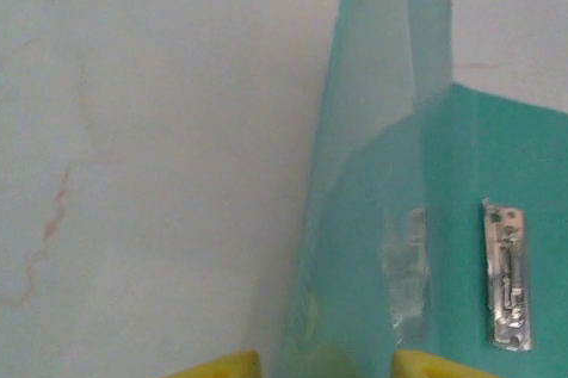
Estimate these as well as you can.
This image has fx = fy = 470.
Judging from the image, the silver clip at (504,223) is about 97 mm long.
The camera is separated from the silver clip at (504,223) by 323 mm.
